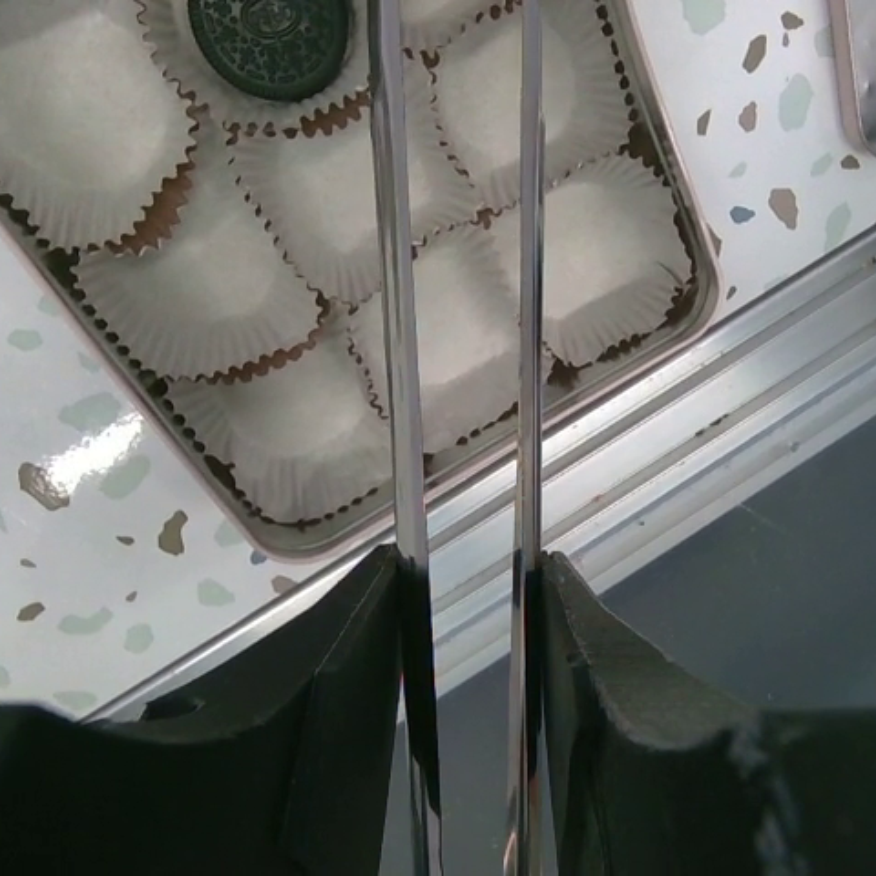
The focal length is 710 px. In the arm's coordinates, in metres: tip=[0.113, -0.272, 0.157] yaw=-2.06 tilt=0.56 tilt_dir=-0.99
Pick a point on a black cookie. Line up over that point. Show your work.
Black cookie: pixel (281, 50)
Where the gripper would land: (388, 401)
Offset right in the picture: about -0.027 m
Offset up in the picture: about 0.110 m
Picture right, in the arm's axes = (cos(yaw), sin(yaw)) = (cos(-2.06), sin(-2.06)) = (-0.470, -0.883)
Picture up, in the arm's axes = (-sin(yaw), cos(yaw)) = (0.883, -0.470)
Move = offset right * picture right + offset up * picture up = -0.027 * (-0.470, -0.883) + 0.110 * (0.883, -0.470) = (0.110, -0.028) m
Goal = tip + move = (0.113, -0.272) + (0.110, -0.028) = (0.223, -0.300) m
Length of the move = sqrt(0.110^2 + (-0.028)^2) = 0.114 m
Lined up before the move (within 0.02 m)? 0.114 >= 0.02, so no
